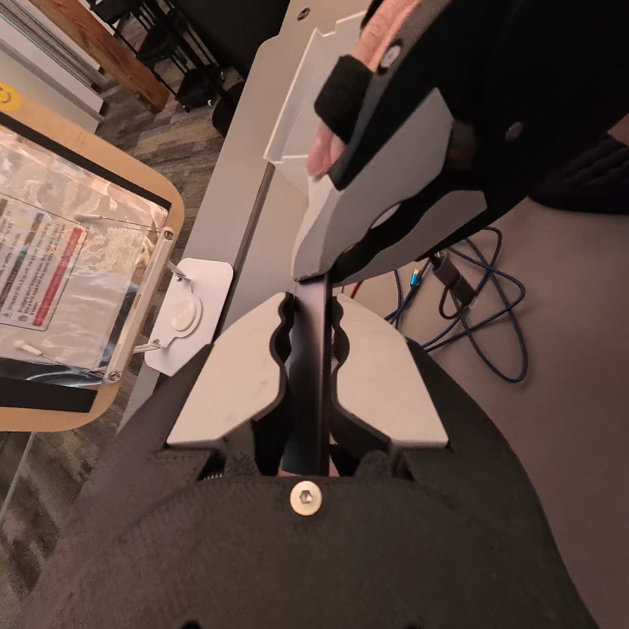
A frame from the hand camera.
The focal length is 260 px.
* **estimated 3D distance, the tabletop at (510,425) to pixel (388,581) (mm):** 288
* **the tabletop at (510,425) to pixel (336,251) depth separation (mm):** 136
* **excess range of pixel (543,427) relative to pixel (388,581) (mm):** 205
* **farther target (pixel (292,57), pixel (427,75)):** pixel (292,57)
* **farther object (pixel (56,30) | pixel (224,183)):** pixel (56,30)
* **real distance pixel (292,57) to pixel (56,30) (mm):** 4546
